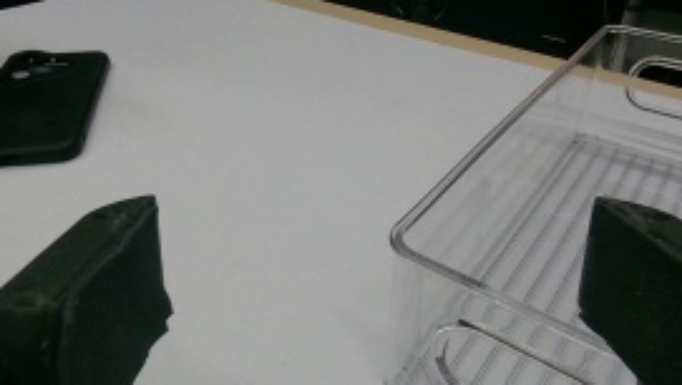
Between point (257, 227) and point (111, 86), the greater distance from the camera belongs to point (111, 86).
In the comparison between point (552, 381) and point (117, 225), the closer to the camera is point (117, 225).
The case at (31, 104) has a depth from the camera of 36.0 cm.
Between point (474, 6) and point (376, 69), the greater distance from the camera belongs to point (474, 6).
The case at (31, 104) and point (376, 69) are 25.9 cm apart.
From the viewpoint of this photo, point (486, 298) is 14.0 cm away.
